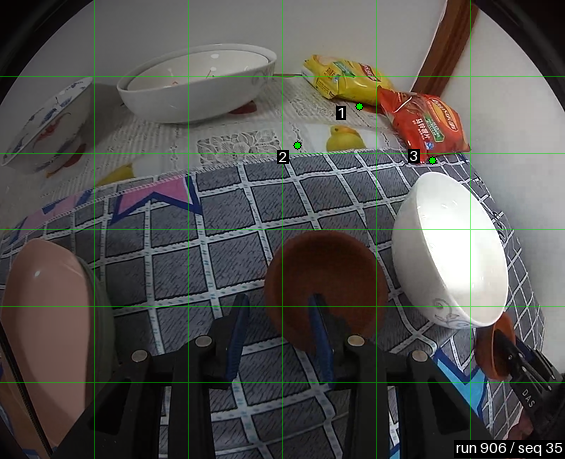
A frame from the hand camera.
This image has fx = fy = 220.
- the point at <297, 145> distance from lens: 198 mm
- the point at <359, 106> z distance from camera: 278 mm
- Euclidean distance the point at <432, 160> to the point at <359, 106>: 142 mm
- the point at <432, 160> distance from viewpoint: 243 mm
